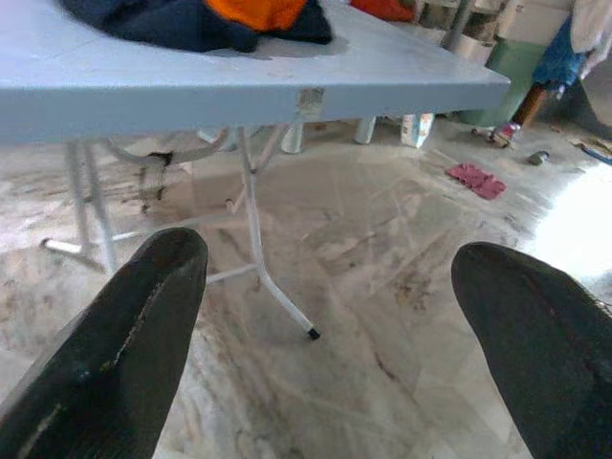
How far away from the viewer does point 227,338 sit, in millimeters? 984 millimeters.
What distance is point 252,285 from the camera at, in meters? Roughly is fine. 1.12 meters.
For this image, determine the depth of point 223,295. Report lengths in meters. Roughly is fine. 1.08 meters.
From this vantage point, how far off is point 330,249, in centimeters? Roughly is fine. 131 centimeters.
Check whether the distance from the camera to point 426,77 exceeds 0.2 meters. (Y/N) Y.
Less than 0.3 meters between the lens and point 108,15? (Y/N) N.
